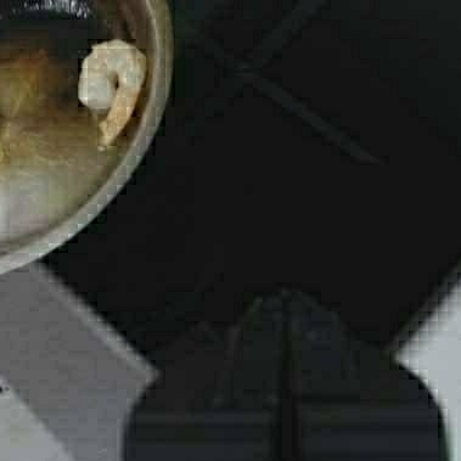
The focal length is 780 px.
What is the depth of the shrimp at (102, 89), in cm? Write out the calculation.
Actual span: about 3.2 cm
Opposite edges: (79, 81), (137, 101)
Span in pixels = sqrt((137 - 79)^2 + (101 - 81)^2) = 61 px
Depth = focal length * actual span / span in pixels = 780 * 3.2 / 61 = 40.9 cm
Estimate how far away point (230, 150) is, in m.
0.462
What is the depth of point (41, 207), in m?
0.381
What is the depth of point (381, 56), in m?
0.461
